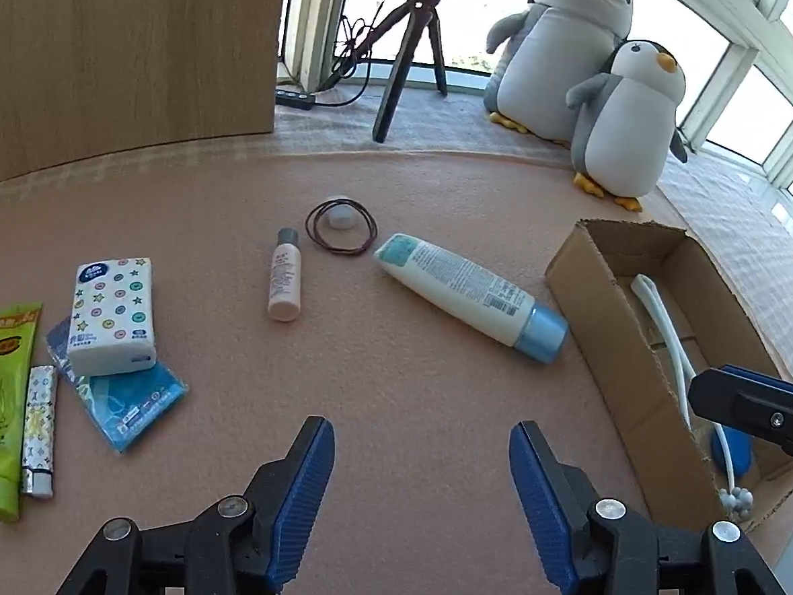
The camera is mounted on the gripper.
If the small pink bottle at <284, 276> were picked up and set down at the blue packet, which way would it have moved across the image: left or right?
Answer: left
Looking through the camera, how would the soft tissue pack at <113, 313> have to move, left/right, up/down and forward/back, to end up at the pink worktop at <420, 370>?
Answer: right by 17.7 cm, then down by 3.7 cm, then forward by 7.5 cm
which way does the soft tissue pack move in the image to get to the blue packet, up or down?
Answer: down
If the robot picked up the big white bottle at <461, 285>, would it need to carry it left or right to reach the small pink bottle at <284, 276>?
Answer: left
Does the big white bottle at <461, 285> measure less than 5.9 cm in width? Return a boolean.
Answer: true
